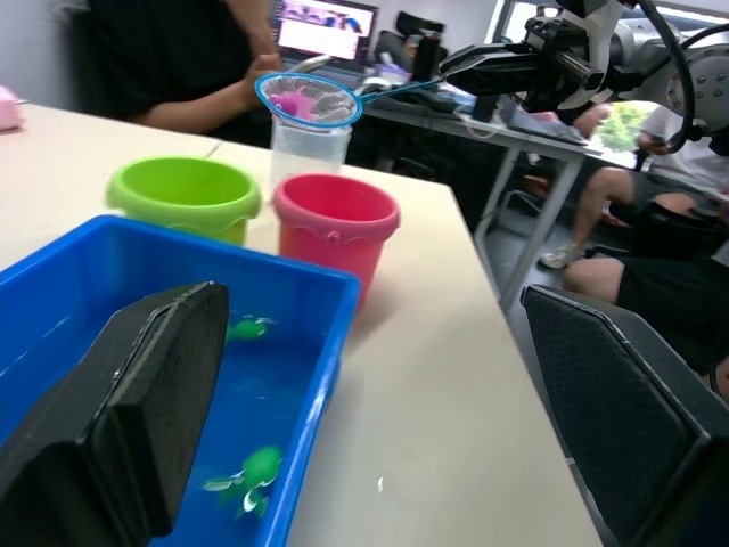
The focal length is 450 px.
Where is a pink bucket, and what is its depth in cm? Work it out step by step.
Pixel: (333, 233)
Endpoints: (272, 199), (380, 250)
Apparent size = √((380 − 272)² + (250 − 199)²) = 119 px
Actual size ≈ 10.1 cm
Depth = focal length × actual size ÷ apparent size = 450 × 10.1 ÷ 119 = 38.2 cm
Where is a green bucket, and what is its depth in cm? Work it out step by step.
Pixel: (223, 205)
Endpoints: (114, 175), (259, 211)
Apparent size = √((259 − 114)² + (211 − 175)²) = 149 px
Actual size ≈ 11.4 cm
Depth = focal length × actual size ÷ apparent size = 450 × 11.4 ÷ 149 = 34.4 cm
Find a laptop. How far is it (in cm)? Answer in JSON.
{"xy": [310, 27], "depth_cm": 141.3}
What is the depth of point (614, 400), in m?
0.068
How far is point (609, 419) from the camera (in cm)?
6.9
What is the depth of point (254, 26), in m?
1.008
